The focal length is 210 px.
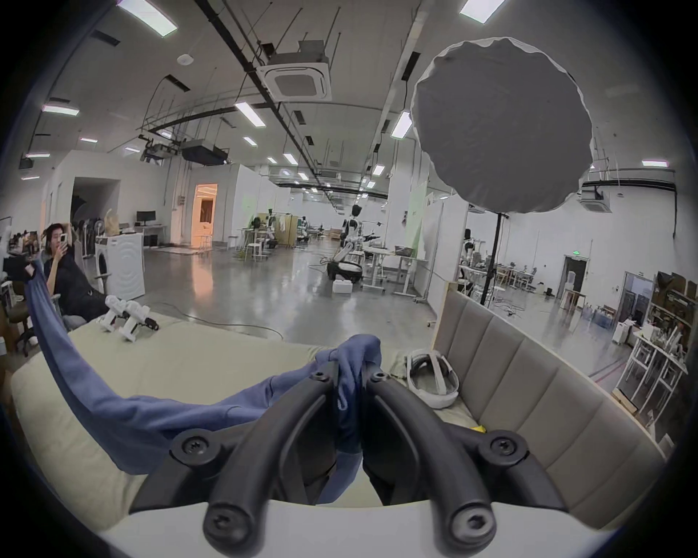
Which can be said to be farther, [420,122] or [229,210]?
[229,210]

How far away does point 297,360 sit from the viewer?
831 millimetres

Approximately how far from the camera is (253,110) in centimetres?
306.9

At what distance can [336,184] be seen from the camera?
7118 millimetres

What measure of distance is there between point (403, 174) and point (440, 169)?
5407mm

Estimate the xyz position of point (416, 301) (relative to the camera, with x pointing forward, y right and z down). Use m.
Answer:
(3.513, 1.193, 0.385)

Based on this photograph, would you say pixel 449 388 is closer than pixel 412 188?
Yes

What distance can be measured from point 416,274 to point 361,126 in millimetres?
5139

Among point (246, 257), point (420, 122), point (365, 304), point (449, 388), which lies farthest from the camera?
point (246, 257)

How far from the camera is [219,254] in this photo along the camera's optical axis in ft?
17.424

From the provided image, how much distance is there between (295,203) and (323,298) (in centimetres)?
497.6

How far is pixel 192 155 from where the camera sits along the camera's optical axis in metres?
4.661

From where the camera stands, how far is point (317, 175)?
6.914 metres

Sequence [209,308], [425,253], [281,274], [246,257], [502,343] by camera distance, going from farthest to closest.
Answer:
[246,257] → [281,274] → [425,253] → [209,308] → [502,343]

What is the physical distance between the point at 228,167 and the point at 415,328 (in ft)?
24.692

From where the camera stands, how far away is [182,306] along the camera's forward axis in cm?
201.9

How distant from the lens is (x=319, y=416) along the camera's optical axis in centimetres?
6.8

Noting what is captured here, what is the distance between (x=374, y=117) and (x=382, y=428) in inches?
279.70

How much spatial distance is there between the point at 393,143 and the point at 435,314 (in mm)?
5582

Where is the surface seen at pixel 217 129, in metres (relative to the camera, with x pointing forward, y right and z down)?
(4.746, -4.344, -4.960)

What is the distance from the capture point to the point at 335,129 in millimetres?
5801

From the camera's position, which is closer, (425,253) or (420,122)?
(420,122)

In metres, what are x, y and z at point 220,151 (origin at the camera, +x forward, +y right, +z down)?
(5.244, -4.352, -4.330)
